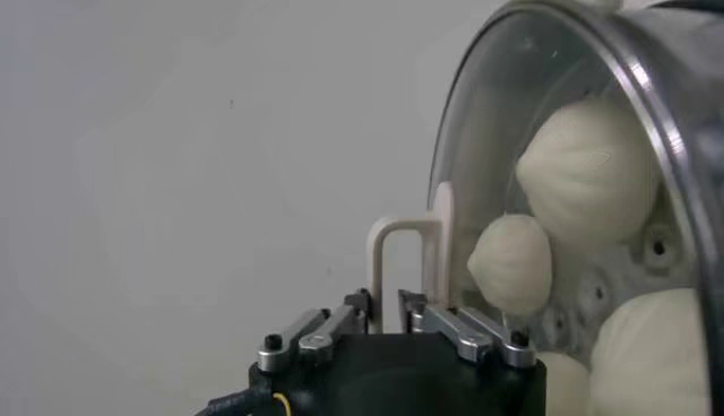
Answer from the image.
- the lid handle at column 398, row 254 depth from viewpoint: 52.1 cm
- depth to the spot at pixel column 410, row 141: 51.0 cm
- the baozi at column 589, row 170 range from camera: 18.0 cm
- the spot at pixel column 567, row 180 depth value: 18.7 cm
